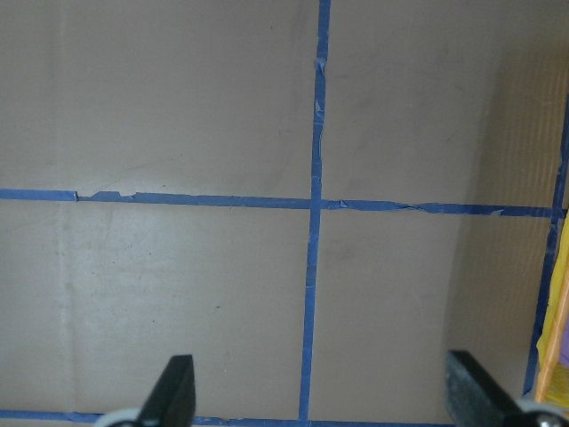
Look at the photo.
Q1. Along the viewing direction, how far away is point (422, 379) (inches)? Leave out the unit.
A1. 17.0

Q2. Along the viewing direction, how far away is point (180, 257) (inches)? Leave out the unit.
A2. 16.0

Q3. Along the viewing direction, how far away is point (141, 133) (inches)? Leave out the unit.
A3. 15.2

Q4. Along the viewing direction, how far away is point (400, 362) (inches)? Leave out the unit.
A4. 16.8

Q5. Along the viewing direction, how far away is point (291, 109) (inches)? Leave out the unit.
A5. 15.1

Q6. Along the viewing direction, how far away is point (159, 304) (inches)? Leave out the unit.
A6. 16.3

